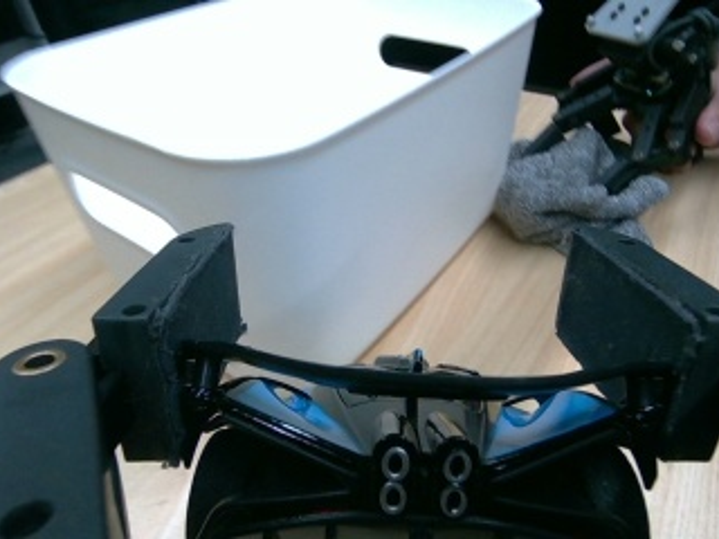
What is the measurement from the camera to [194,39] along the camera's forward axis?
0.305 meters

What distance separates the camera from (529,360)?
272mm

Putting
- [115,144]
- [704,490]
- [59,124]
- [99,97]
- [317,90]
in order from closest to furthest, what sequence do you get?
[115,144]
[59,124]
[704,490]
[99,97]
[317,90]

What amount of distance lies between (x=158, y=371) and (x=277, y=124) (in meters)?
0.337

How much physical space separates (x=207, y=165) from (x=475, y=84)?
14.6 centimetres

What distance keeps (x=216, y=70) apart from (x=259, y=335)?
20.9 centimetres

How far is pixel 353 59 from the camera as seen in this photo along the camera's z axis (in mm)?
395

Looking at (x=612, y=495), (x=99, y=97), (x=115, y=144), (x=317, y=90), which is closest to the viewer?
(x=612, y=495)

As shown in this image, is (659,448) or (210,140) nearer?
(659,448)

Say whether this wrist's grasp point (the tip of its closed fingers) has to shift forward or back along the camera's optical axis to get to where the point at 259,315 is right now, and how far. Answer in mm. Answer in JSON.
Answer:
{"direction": "forward", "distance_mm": 84}

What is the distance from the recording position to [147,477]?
228mm

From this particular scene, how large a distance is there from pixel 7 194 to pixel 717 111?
56.8 centimetres

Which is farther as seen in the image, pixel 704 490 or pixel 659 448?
pixel 704 490

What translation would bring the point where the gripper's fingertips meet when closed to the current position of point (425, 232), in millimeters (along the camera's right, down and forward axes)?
(26, -23, 161)

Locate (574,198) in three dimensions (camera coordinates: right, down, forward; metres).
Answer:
(0.138, -0.045, 0.311)

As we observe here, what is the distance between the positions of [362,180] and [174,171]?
0.070 meters

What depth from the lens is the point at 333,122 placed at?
16.70 inches

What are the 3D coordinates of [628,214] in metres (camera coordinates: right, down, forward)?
(0.182, -0.037, 0.326)

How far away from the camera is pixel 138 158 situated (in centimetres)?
16.7

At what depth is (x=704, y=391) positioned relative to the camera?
7.4 centimetres

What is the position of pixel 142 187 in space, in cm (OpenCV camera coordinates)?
(-7.9, -3.0, 17.9)

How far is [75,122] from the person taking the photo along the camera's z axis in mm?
182

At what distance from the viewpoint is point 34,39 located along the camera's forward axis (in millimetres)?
1743

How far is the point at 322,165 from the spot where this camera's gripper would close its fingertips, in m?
0.071

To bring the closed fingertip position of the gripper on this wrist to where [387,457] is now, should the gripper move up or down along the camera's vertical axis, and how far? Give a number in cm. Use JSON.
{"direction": "down", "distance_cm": 2.5}

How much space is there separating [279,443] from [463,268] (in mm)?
272

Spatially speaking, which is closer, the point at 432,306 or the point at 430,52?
the point at 432,306
